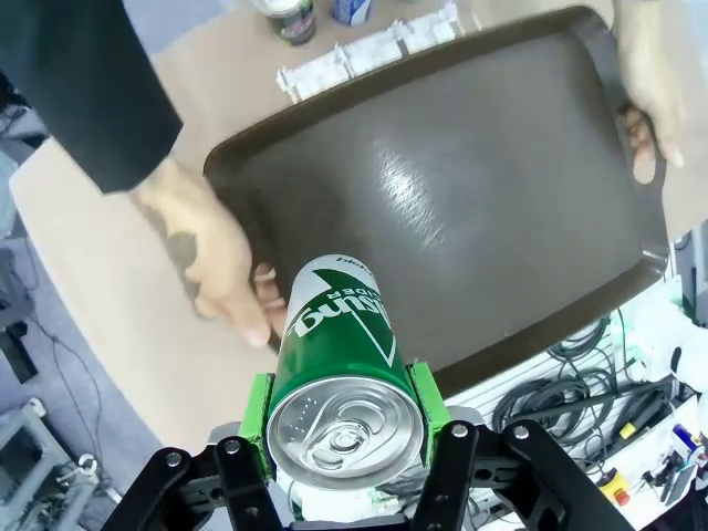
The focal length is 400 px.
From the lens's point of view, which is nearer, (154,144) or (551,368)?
(154,144)

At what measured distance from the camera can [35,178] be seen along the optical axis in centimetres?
47.8

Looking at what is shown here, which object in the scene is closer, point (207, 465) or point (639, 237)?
point (207, 465)

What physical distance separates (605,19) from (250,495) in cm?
69.9

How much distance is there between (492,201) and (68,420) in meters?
2.309

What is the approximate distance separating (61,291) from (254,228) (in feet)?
1.446

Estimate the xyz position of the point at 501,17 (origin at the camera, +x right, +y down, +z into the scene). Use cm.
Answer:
(20.5, -34.3, 44.3)

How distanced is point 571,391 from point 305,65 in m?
0.827

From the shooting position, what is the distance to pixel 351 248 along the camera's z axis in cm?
34.9

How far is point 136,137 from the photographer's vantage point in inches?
8.37

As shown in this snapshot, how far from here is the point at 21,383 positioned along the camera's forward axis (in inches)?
60.24

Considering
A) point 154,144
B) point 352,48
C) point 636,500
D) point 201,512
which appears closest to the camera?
point 201,512

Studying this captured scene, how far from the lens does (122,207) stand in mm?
501

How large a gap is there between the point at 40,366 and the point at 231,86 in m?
1.969

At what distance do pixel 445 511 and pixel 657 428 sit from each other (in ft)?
3.735

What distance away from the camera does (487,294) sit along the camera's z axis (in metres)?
0.366

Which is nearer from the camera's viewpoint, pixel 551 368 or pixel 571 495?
pixel 571 495

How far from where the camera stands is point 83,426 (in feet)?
5.532

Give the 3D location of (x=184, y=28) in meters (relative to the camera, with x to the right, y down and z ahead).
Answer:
(-0.595, -0.860, 1.162)

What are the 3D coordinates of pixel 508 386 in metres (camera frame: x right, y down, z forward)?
(0.336, 0.251, 0.788)

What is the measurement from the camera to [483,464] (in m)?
0.099

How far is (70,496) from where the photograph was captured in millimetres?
1600

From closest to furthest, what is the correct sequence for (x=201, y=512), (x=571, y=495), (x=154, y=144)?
(x=571, y=495) < (x=201, y=512) < (x=154, y=144)
